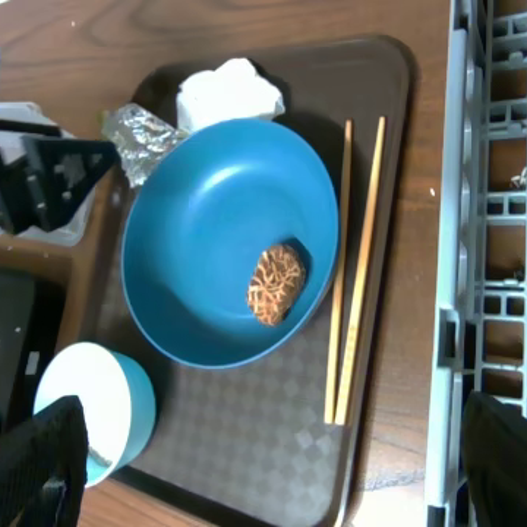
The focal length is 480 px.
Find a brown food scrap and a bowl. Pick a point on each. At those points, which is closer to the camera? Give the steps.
Brown food scrap: at (277, 280), depth ≈ 37.2 cm
Bowl: at (234, 196), depth ≈ 43.3 cm
Depths: 37.2 < 43.3
Answer: brown food scrap
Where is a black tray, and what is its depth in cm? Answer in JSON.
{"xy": [245, 460], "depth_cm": 38.1}
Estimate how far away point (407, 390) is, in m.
0.338
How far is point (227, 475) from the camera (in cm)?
38.6
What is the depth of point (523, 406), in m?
0.290
